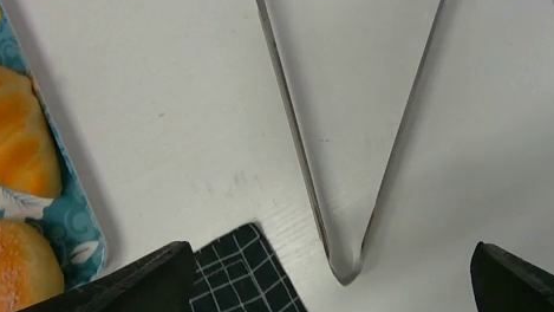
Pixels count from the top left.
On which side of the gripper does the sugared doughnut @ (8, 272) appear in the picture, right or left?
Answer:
left
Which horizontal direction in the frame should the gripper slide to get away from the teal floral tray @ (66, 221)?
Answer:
right
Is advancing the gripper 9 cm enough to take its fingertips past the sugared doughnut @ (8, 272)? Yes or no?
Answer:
yes
